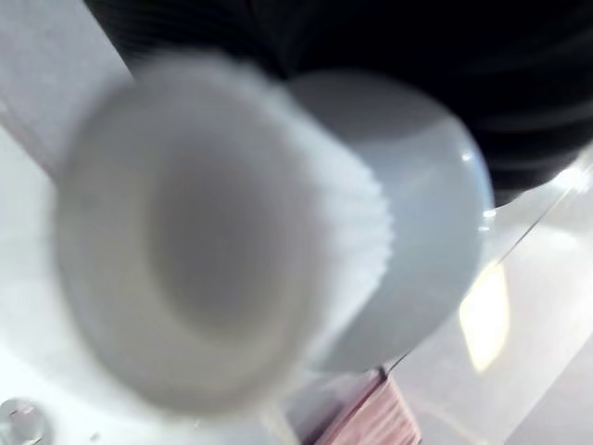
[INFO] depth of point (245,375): 72 millimetres
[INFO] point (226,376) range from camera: 69 millimetres
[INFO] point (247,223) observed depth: 64 millimetres
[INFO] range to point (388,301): 69 millimetres
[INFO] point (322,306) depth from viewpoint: 61 millimetres
